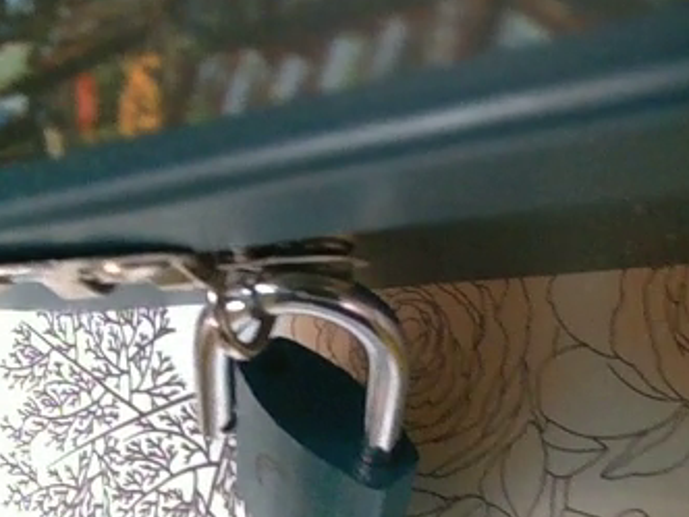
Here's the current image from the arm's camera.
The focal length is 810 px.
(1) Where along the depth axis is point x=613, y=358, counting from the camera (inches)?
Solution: 3.8 in
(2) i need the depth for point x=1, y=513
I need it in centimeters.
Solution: 15.4 cm
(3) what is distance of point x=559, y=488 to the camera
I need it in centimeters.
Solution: 9.8 cm
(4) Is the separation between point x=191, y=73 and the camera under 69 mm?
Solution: yes
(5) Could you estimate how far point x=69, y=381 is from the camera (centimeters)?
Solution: 14.7 cm
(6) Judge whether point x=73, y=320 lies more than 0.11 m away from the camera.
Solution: yes
